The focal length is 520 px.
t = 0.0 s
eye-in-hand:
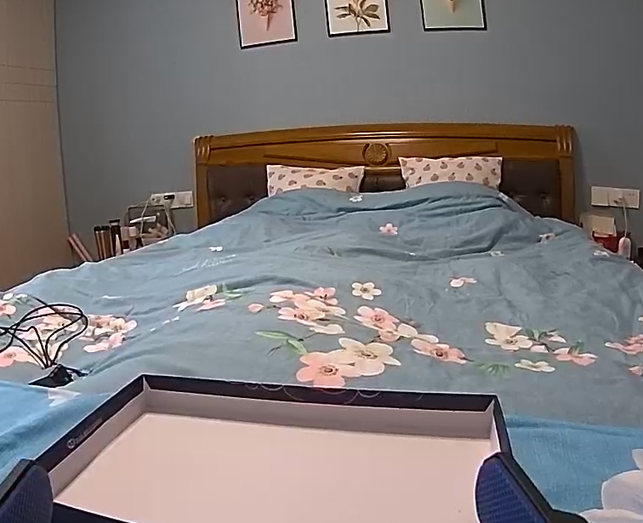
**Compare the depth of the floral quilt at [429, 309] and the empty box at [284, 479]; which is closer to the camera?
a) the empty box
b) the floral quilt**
a) the empty box

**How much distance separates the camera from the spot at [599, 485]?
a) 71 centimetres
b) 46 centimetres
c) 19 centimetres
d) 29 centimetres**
d) 29 centimetres

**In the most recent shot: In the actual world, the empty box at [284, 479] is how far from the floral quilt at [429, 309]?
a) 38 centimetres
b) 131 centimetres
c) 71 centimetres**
c) 71 centimetres

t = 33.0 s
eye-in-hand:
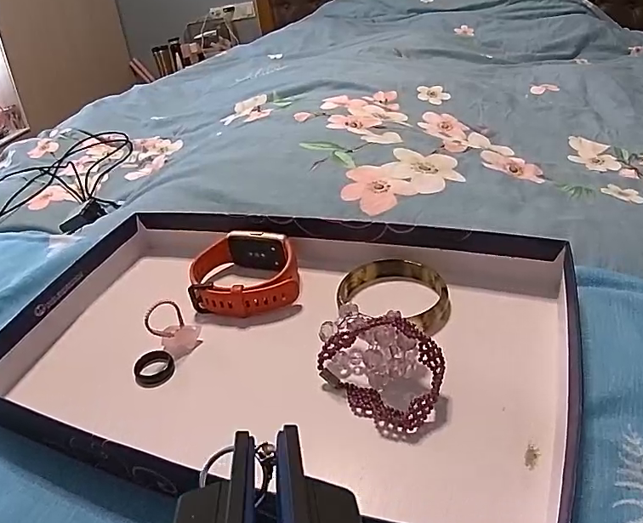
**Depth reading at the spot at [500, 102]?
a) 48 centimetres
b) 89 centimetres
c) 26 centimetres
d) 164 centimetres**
b) 89 centimetres

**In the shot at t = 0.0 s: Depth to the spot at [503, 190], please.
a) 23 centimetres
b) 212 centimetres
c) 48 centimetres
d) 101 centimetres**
b) 212 centimetres

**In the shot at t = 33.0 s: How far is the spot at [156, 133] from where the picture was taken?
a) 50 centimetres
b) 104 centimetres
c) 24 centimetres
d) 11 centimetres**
b) 104 centimetres

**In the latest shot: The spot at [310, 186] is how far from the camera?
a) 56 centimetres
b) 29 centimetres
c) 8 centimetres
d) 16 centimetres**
a) 56 centimetres

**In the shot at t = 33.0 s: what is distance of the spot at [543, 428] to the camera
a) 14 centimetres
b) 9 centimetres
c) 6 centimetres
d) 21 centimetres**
d) 21 centimetres

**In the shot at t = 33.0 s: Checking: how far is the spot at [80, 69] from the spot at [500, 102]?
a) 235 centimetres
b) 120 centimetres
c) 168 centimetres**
a) 235 centimetres

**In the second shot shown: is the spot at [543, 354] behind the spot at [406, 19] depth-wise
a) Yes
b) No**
b) No

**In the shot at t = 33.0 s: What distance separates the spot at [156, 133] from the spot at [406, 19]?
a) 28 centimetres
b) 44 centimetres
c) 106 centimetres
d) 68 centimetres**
c) 106 centimetres

